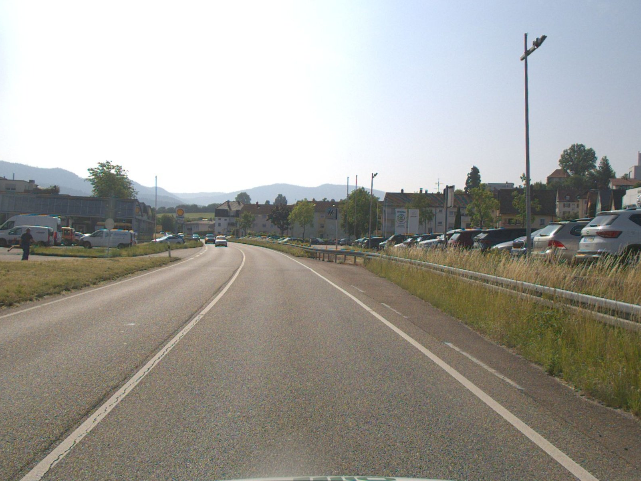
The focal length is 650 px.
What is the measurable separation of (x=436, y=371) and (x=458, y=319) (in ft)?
18.8

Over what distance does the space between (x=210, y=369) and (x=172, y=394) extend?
110 cm

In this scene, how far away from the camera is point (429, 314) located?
14.0 m

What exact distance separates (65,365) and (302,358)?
2.95 meters

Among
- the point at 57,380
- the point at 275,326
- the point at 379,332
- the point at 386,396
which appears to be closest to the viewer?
the point at 386,396

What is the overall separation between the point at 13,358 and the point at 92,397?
9.13ft

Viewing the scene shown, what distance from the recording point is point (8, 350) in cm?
888

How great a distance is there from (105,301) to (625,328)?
12333 mm

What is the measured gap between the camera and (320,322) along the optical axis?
39.4ft

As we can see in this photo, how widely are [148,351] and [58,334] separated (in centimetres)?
239

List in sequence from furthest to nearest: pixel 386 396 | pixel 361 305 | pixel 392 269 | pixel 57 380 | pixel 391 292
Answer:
pixel 392 269
pixel 391 292
pixel 361 305
pixel 57 380
pixel 386 396

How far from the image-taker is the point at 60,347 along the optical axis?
9158mm

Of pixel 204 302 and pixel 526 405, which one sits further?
pixel 204 302

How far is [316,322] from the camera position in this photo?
474 inches

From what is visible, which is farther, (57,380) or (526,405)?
(57,380)

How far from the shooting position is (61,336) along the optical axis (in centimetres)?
1024

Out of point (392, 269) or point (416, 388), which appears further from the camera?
point (392, 269)

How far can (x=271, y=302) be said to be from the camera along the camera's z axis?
15.7m

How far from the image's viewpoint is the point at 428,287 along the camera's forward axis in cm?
1812

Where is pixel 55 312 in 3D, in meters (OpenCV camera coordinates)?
(-5.63, 1.45, 13.65)

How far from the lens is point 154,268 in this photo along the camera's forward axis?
31669 millimetres

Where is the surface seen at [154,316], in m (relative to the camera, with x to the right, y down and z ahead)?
(-3.31, 1.44, 12.84)

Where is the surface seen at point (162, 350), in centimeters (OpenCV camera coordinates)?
(-216, 143, 880)
